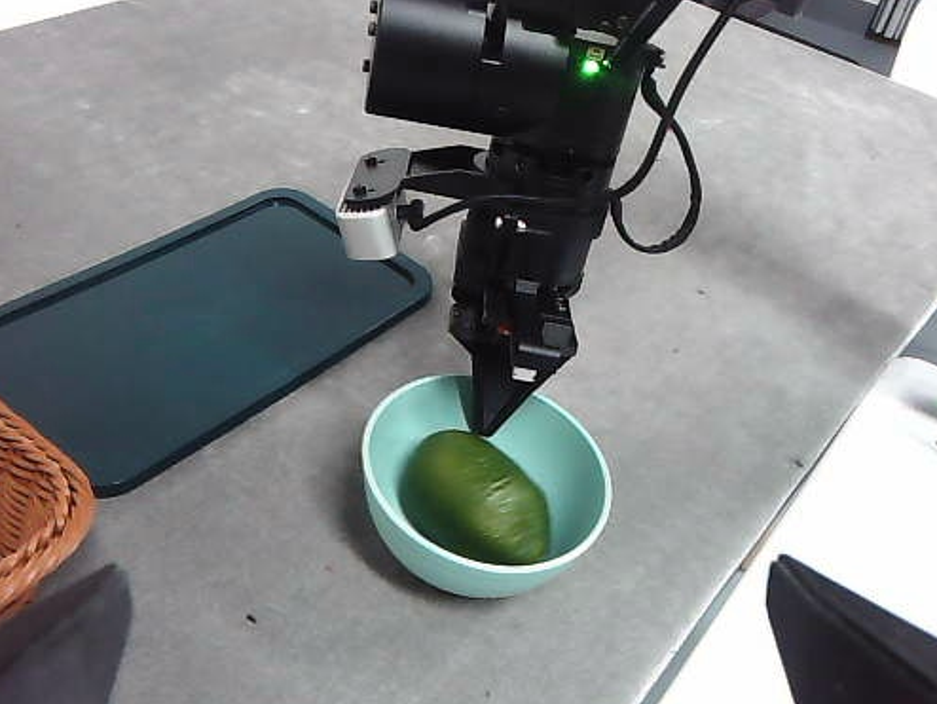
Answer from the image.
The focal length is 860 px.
[request] How far off are the gripper fingertips from the dark tray seen at column 192, row 329, in m?
[reply] The dark tray seen at column 192, row 329 is 0.441 m away.
[request] Does the fruit seen at column 478, row 494 sit on the left-hand side of the gripper in this picture?
[reply] no
